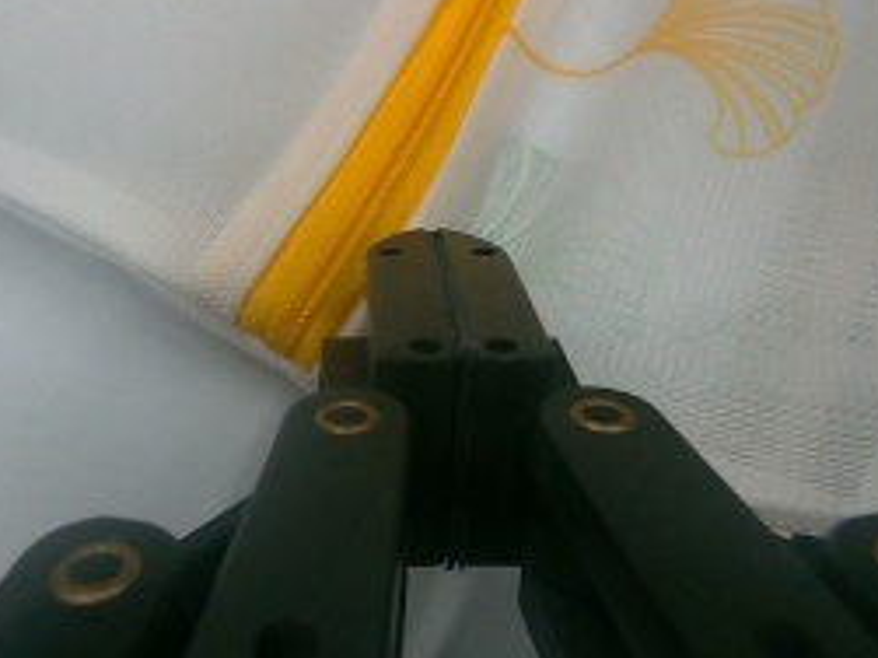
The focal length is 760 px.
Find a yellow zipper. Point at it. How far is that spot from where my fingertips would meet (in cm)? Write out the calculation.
Where the fingertips would meet: at (415, 289), depth ≈ 10.8 cm
Yellow zipper: at (407, 120), depth ≈ 12.0 cm
Ahead = object depth − fingertip depth = 12.0 − 10.8 = 1.2 cm
Right of the fingertips ≈ -0.1 cm
Down from the fingertips ≈ -2.7 cm
Distance = √(ahead² + right² + down²) = √(1.2² + (-0.1)² + (-2.7)²) = 3.0 cm
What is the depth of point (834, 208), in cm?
12.2
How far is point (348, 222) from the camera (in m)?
0.103
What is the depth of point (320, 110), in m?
0.120
